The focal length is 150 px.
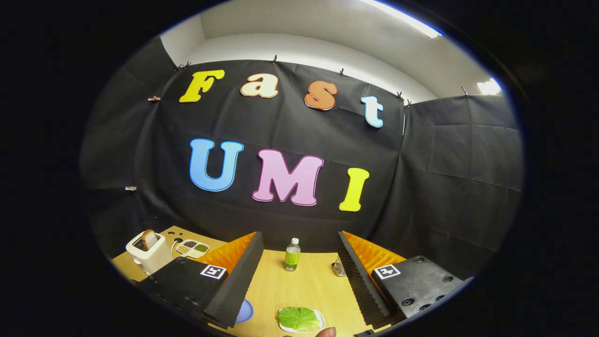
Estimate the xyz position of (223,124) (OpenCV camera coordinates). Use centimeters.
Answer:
(-44.7, -32.1, 72.8)

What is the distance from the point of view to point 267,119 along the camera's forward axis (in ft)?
2.52

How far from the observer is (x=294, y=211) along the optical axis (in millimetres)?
812

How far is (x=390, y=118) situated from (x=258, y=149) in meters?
0.93

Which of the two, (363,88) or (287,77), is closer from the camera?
(287,77)

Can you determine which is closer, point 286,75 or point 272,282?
point 272,282

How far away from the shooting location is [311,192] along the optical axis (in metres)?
0.82

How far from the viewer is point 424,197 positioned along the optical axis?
70.9 cm

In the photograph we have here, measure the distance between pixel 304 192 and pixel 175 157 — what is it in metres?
0.83

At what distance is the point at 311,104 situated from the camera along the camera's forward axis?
81.3 centimetres

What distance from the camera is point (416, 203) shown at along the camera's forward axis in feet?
2.48

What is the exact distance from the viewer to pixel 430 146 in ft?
2.40

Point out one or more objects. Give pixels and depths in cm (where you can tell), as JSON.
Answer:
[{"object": "divided tray", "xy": [192, 248], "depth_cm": 52.5}, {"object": "leafy greens", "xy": [298, 318]}, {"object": "blue plate", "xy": [245, 311]}]

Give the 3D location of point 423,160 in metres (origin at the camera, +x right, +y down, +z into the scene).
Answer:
(0.775, -0.106, 0.767)

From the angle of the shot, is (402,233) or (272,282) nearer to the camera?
(272,282)

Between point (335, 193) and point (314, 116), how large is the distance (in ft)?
1.68

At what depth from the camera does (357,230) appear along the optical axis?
0.90 meters

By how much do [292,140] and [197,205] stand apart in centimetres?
69.9
